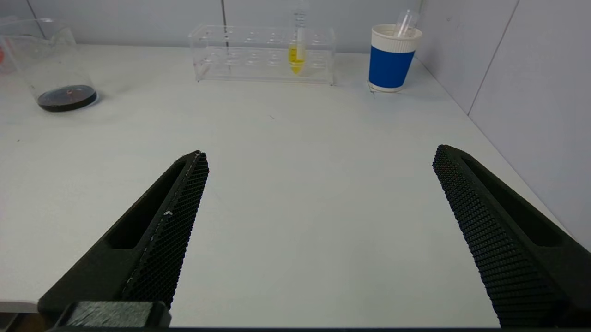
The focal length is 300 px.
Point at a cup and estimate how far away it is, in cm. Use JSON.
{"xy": [393, 47], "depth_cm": 45.0}
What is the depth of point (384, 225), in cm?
28.0
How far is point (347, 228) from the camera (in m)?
0.275
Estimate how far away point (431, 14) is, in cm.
57.9
